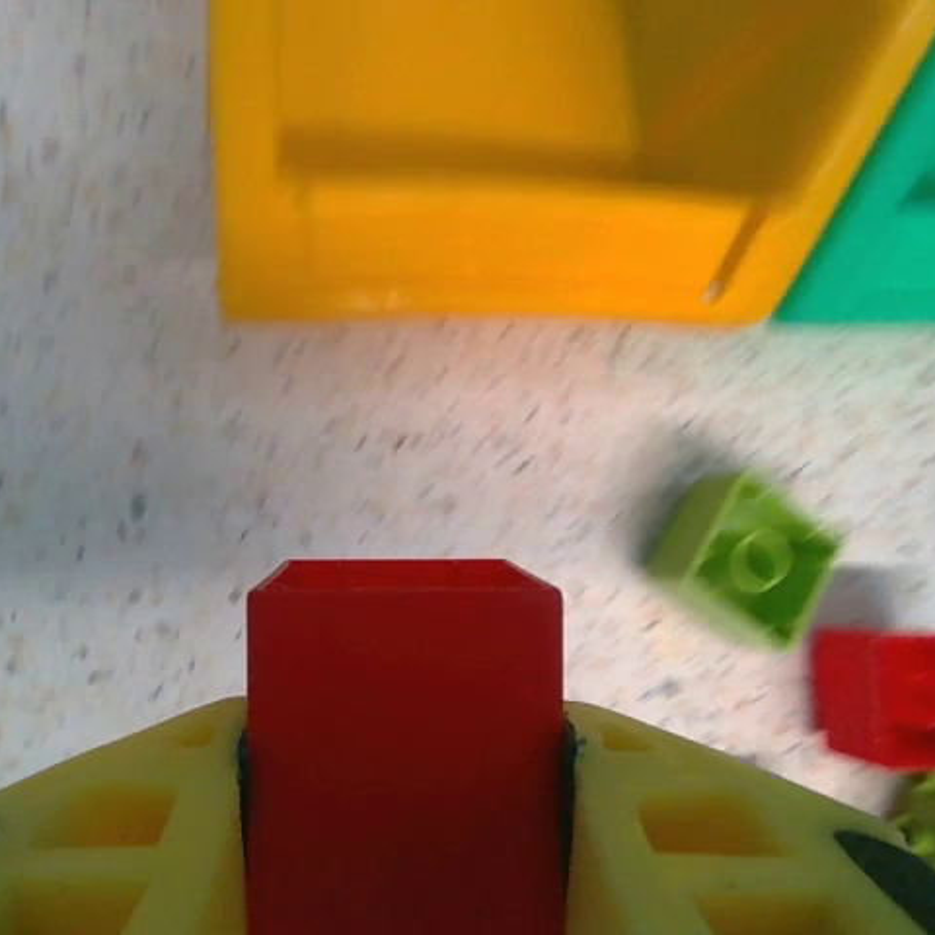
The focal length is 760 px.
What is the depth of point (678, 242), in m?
0.15
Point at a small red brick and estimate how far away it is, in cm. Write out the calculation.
Position in the image: (904, 696)
Edge pixels: (899, 632), (899, 770)
Size in pixels = 770 - 632 = 138 px
Real size ~ 3.2 cm
Distance = focal length * real size / size in pixels = 760 * 3.2 / 138 = 17.6 cm
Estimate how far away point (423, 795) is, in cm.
7.2
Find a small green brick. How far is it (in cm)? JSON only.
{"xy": [745, 554], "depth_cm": 18.1}
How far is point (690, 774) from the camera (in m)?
0.07
